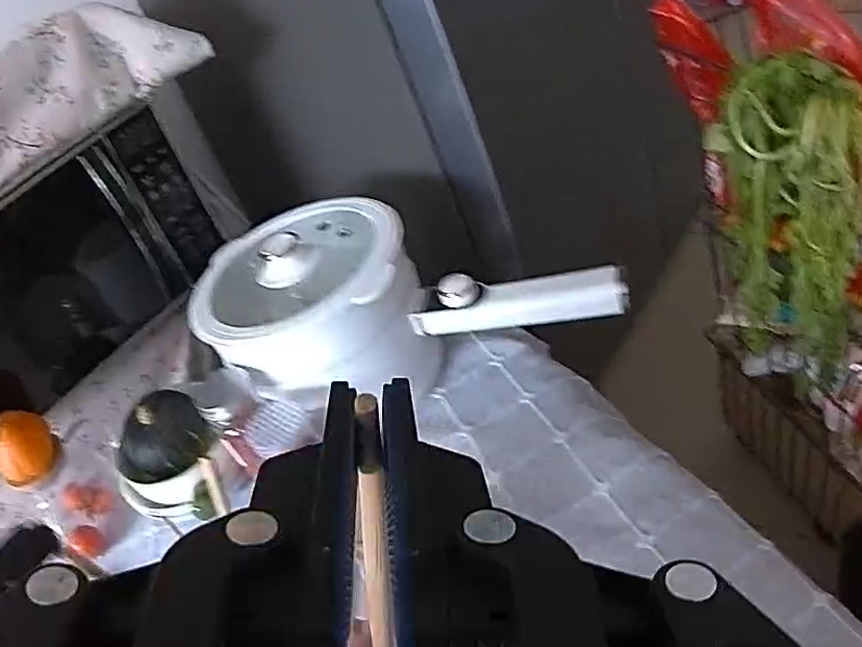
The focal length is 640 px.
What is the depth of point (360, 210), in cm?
68.8
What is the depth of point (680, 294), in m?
1.044
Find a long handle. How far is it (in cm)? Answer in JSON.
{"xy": [598, 293], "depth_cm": 55.4}
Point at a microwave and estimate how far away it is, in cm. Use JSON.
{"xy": [2, 316], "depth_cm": 65.3}
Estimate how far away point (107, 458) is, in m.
0.709
